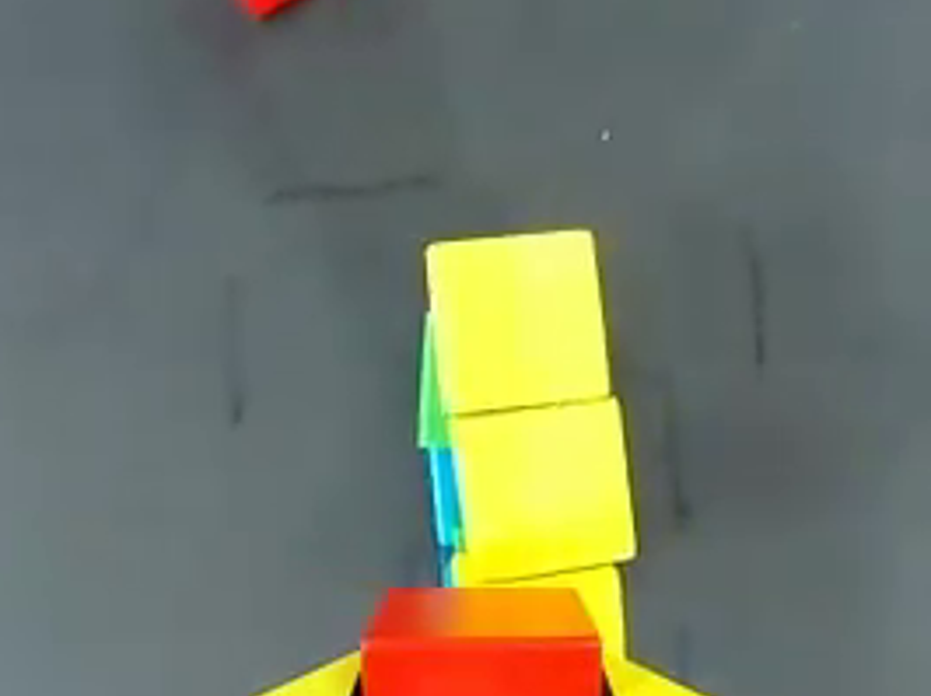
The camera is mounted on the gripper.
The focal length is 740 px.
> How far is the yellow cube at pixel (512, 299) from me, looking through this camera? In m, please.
0.130 meters
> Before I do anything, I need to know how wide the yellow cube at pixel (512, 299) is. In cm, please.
2.9 centimeters
